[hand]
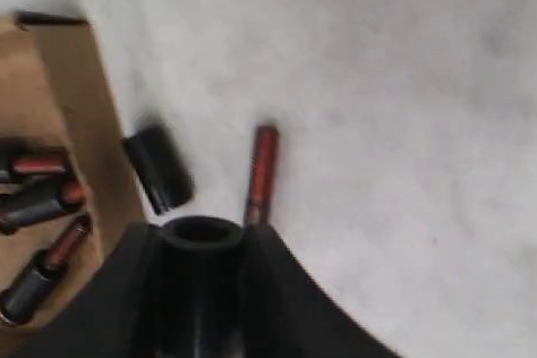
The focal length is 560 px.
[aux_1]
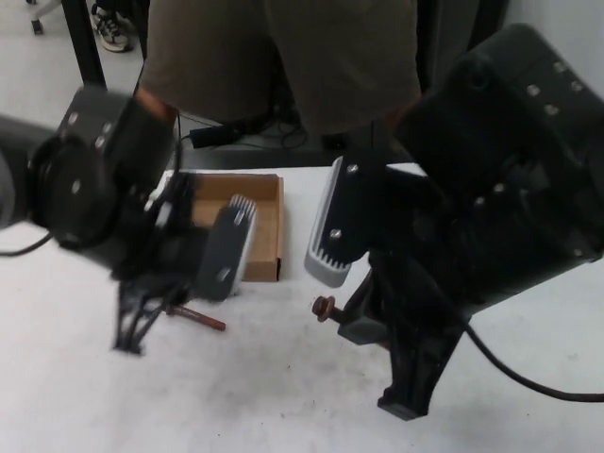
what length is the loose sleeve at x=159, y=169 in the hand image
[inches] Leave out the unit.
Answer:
1.3
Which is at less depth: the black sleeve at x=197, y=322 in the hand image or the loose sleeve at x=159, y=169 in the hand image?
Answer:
black sleeve
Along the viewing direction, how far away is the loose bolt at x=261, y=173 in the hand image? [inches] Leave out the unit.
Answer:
8.2
